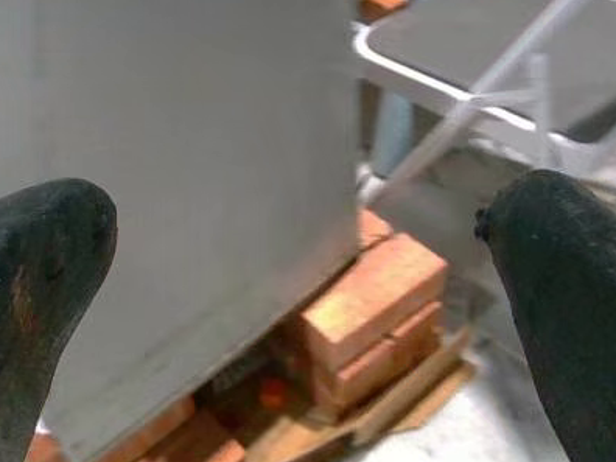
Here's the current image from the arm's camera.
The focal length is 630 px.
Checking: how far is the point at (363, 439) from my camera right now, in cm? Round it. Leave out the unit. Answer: 90
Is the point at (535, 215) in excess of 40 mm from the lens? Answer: yep
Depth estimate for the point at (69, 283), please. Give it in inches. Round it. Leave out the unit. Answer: 3
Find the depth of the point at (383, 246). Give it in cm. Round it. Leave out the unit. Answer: 91
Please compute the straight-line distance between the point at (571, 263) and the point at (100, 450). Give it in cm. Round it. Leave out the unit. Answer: 67
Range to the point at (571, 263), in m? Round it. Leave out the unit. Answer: 0.08
